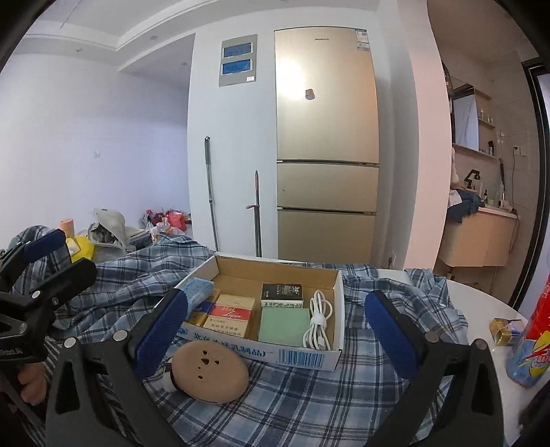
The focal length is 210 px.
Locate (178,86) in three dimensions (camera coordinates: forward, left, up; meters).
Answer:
(2.692, 1.612, 2.422)

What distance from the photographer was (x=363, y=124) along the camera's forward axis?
2.877 ft

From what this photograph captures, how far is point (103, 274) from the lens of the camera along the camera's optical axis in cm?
29.1

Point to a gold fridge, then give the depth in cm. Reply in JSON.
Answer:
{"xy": [327, 144], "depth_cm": 95.3}

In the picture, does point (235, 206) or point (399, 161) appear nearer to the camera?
point (399, 161)

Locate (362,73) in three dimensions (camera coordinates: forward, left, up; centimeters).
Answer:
(78.7, -44.7, 79.1)

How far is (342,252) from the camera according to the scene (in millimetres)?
1090

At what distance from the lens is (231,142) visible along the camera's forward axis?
5.155 feet

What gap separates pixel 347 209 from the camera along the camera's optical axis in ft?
3.349

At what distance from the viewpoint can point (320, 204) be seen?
1.049 meters

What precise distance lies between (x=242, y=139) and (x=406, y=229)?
4.415ft

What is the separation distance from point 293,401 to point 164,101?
3664 millimetres

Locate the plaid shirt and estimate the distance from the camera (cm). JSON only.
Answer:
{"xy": [309, 406], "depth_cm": 15.5}

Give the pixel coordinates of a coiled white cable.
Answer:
(318, 318)

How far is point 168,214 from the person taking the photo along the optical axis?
9.203 ft

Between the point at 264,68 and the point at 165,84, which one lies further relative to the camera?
the point at 165,84

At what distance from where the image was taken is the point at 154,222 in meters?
2.615

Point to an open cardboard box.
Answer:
(339, 309)

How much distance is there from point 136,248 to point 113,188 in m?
2.382

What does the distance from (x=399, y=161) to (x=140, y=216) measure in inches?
122.82
